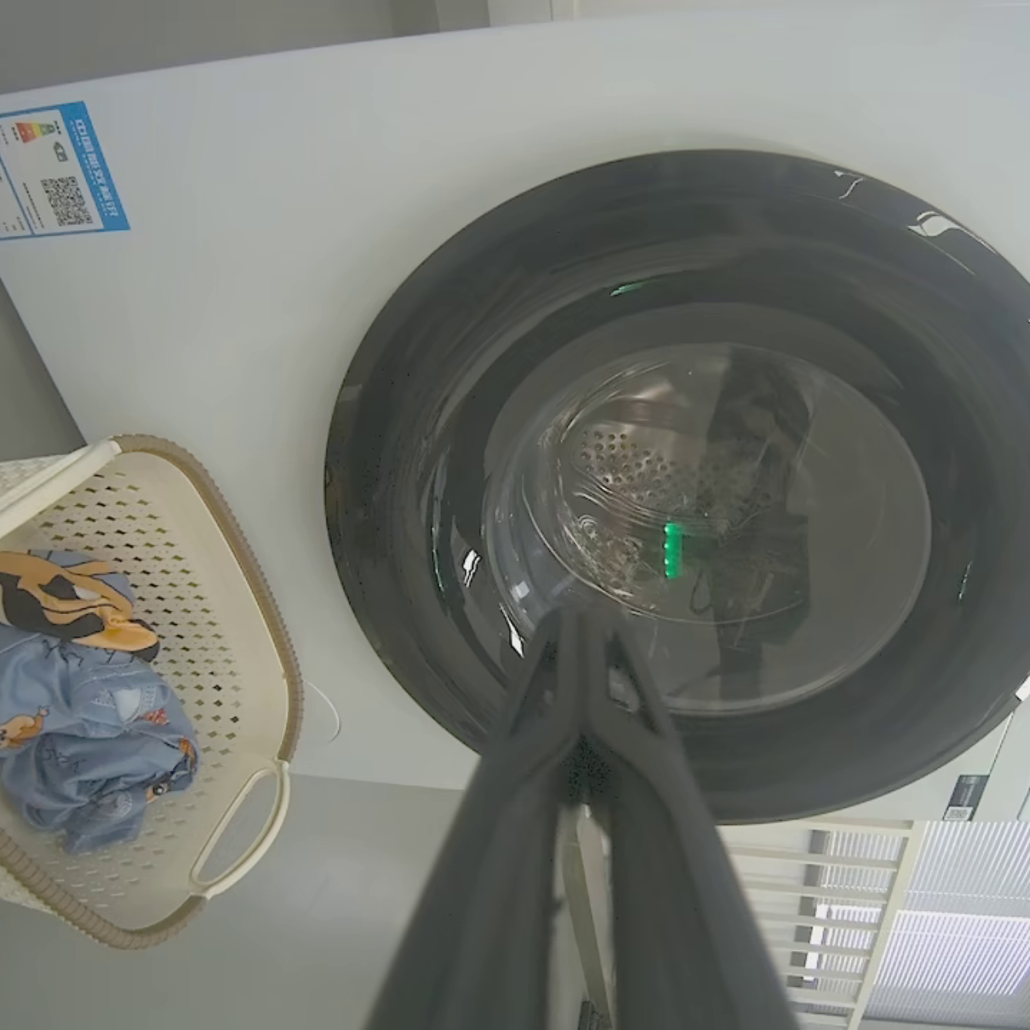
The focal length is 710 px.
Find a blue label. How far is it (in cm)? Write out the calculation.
Location: (26, 155)
Endpoints: (23, 110), (42, 236)
Apparent size = sqrt((42 - 23)^2 + (236 - 110)^2) = 127 px
Actual size ≈ 6.7 cm
Depth = focal length * actual size / apparent size = 710 * 6.7 / 127 = 37.5 cm
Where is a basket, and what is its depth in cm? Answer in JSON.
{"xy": [122, 502], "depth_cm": 47.1}
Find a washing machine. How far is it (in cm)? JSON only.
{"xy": [796, 326], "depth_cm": 38.2}
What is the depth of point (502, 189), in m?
0.359
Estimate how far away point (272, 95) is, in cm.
34.9
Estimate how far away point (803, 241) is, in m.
0.339
